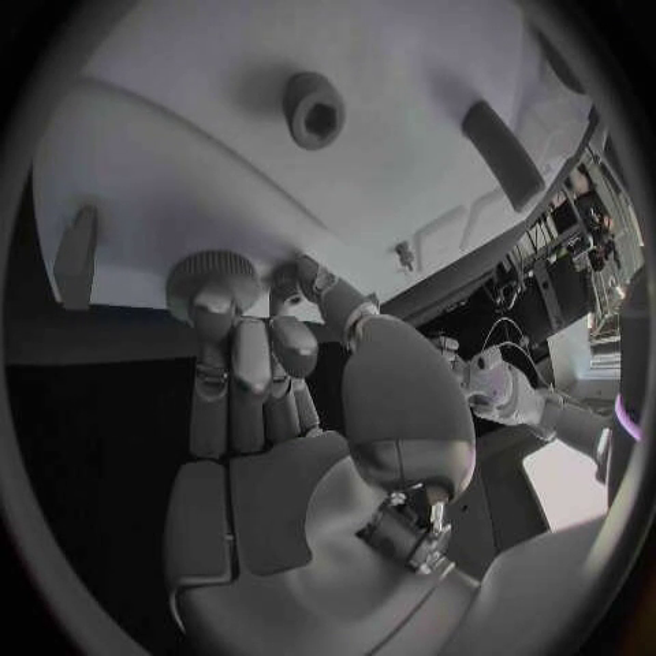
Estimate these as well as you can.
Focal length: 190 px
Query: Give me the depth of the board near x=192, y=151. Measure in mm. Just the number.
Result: 41
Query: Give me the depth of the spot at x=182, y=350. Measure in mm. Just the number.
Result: 186
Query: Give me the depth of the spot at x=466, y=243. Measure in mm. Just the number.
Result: 182
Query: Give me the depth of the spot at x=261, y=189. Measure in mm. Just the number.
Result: 67
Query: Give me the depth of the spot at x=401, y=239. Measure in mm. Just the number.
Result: 144
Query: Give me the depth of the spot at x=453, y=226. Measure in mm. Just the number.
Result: 134
